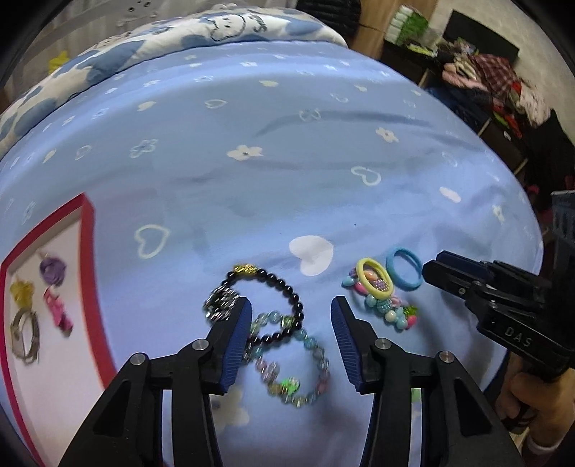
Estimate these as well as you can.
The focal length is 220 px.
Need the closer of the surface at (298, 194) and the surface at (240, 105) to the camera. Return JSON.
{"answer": "surface at (298, 194)"}
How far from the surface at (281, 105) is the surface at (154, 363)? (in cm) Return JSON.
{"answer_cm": 36.9}
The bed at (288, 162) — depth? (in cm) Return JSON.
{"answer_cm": 24.1}
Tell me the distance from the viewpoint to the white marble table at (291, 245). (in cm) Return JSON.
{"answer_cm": null}
